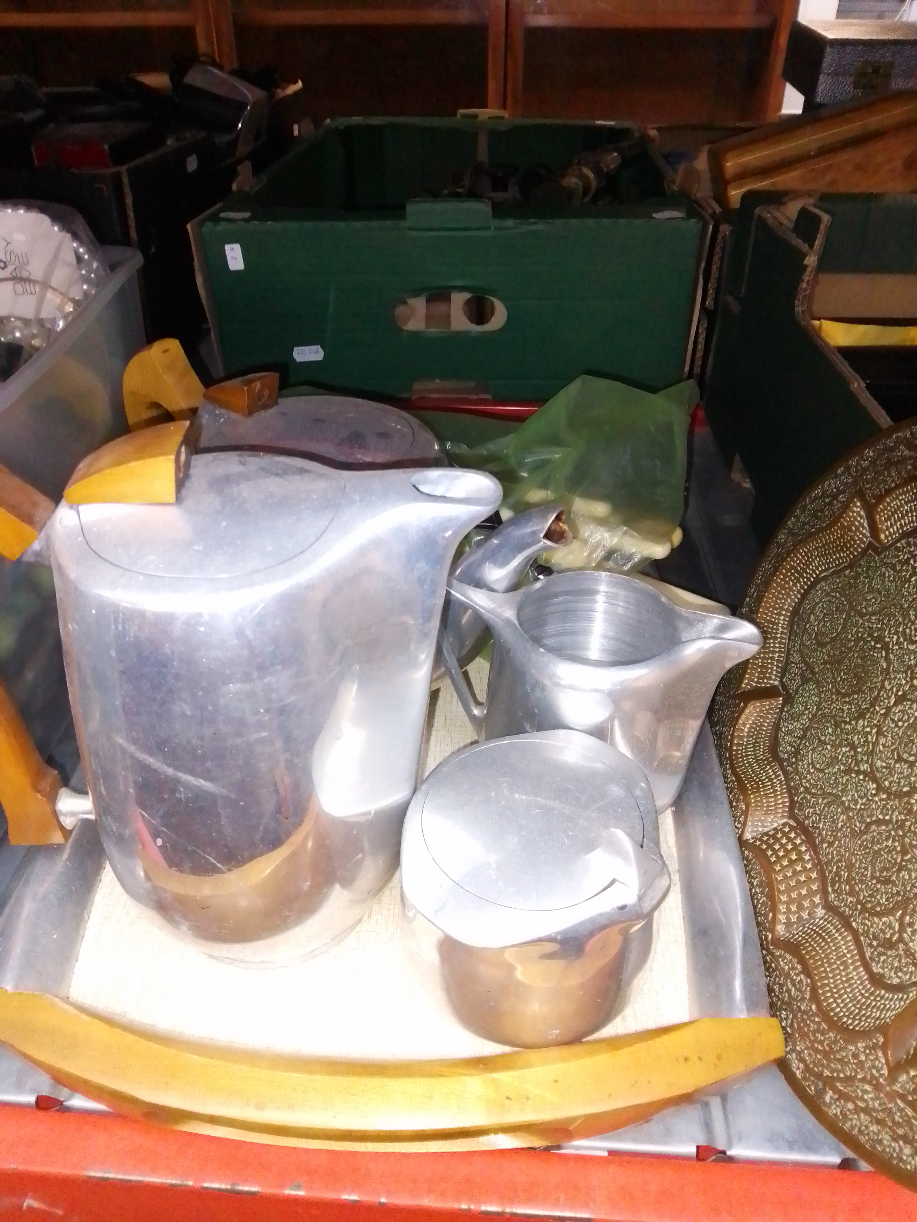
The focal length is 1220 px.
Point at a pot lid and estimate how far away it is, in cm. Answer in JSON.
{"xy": [220, 520], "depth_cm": 42.9}
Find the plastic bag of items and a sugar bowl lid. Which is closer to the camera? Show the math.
Plastic bag of items: pixel (598, 469), depth ≈ 70.0 cm
Sugar bowl lid: pixel (531, 840), depth ≈ 46.3 cm
Compare the depths: 46.3 < 70.0
Closer: sugar bowl lid
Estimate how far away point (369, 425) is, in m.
0.597
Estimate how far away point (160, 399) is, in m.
0.598
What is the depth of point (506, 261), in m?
0.753
